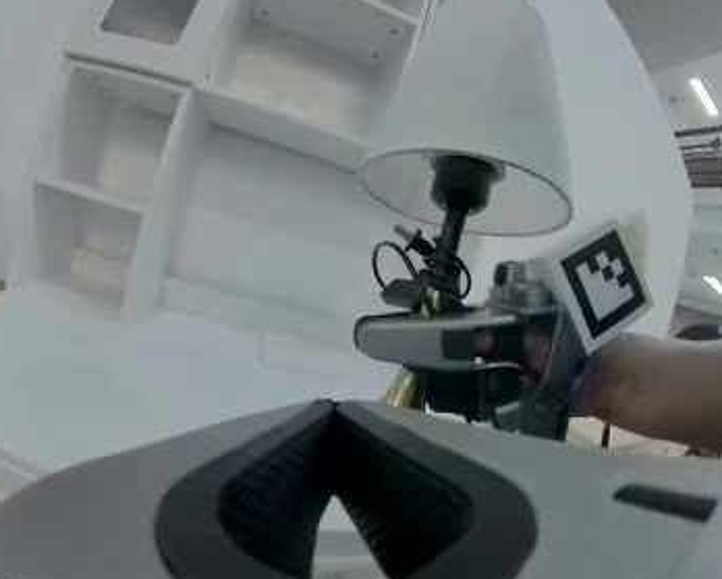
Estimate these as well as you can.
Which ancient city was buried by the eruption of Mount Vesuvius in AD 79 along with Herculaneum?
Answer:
Pompeii
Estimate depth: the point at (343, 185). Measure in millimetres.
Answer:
around 827 mm
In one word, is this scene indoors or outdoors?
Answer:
Indoors
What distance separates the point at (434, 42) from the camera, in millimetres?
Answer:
around 186 mm
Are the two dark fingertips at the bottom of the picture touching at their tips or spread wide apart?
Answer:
Touching at their tips
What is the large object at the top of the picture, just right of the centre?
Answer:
It is a lamp with a white shade.
